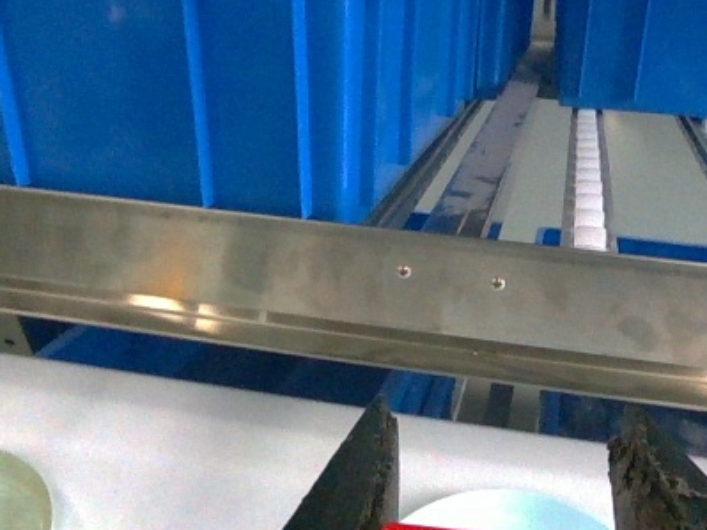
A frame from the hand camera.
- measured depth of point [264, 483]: 19.4 inches
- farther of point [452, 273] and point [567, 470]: point [567, 470]
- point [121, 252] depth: 19.0 inches
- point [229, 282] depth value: 18.4 inches
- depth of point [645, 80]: 31.6 inches
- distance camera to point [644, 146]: 31.2 inches
